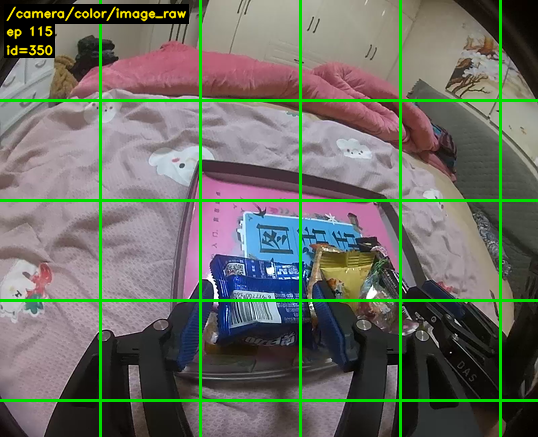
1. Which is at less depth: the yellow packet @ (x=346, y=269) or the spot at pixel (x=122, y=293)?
yellow packet @ (x=346, y=269)
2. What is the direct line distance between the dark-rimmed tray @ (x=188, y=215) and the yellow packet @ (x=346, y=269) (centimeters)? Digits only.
15.4
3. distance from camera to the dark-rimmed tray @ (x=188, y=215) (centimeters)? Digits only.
19.7
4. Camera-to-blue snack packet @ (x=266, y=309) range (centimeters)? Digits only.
11.3
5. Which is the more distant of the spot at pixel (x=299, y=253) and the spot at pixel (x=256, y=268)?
spot at pixel (x=299, y=253)
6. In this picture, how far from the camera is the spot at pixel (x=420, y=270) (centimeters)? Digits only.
23.2
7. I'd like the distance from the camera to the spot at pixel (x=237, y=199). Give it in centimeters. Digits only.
24.8
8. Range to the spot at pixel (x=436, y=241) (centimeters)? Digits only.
31.9
